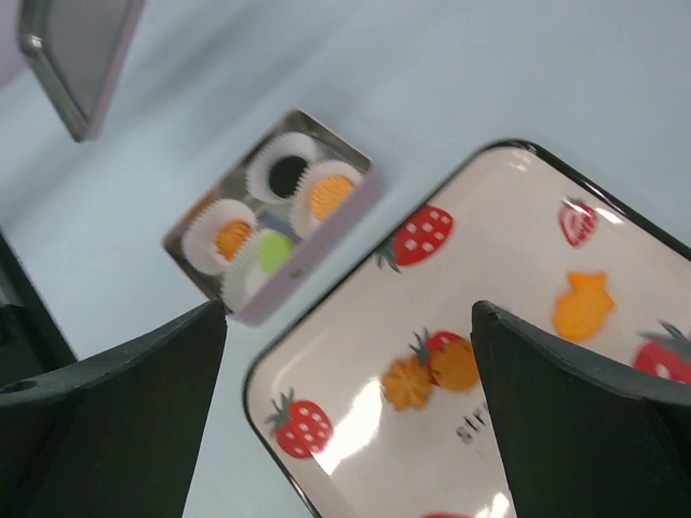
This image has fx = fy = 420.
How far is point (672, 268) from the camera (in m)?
0.335
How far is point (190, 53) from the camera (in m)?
0.542
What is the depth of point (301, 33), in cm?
51.1
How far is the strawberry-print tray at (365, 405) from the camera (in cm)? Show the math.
Physical size ≈ 36.2 cm
Opposite edges: (296, 488), (644, 220)
Size in the image = √((644 − 296)² + (488 − 220)²) = 439 px
Distance = focal length × physical size ÷ size in the image = 420 × 36.2 ÷ 439 = 34.6 cm
